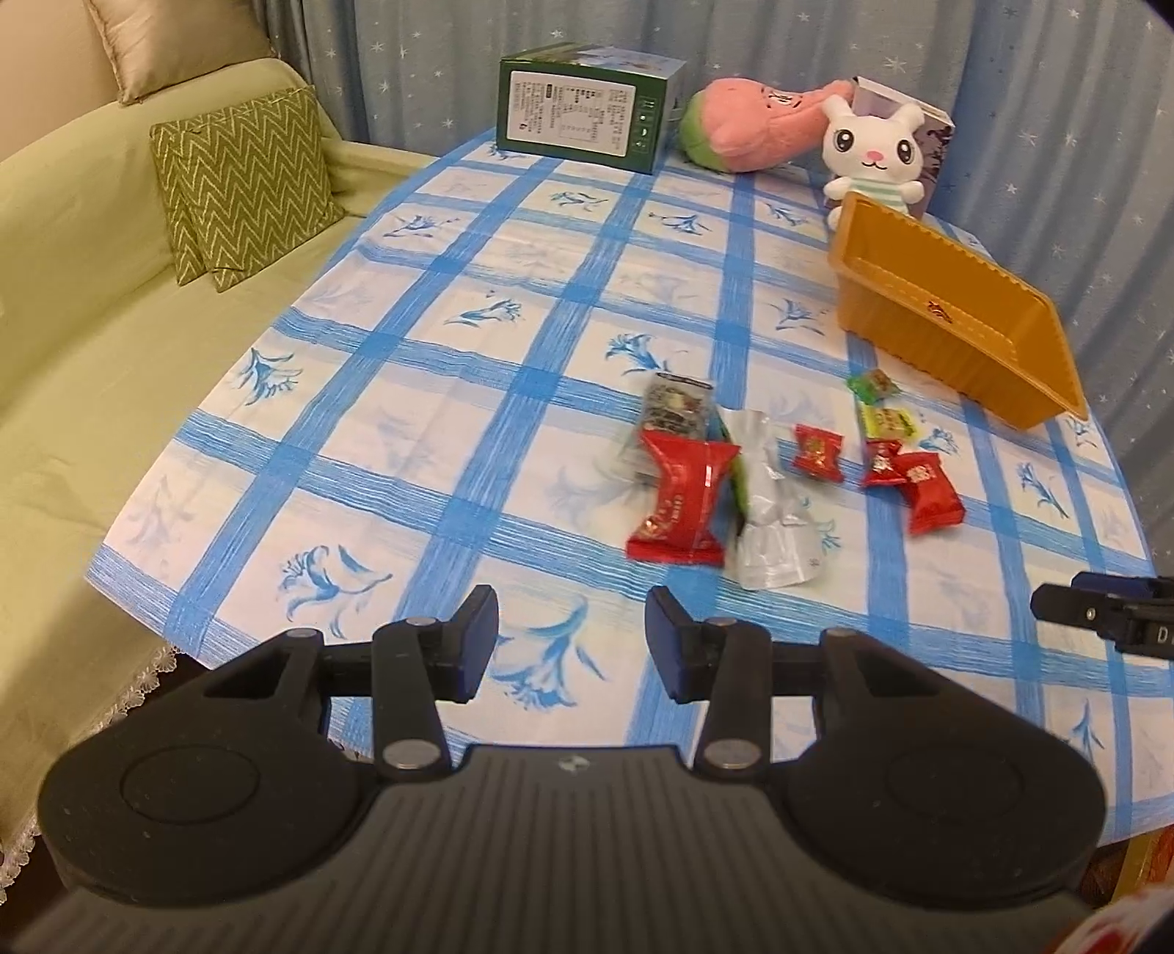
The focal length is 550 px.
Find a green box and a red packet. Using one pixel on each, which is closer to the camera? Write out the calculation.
Green box: at (569, 100), depth ≈ 54.5 cm
Red packet: at (674, 534), depth ≈ 26.4 cm
Compare the depths: 26.4 < 54.5
Closer to the camera: red packet
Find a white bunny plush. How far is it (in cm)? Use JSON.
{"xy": [874, 157], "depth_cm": 47.7}
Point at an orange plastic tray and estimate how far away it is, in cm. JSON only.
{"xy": [1017, 369], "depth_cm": 32.4}
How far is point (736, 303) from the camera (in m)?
0.431
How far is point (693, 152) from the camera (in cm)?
61.9
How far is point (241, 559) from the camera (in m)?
0.251
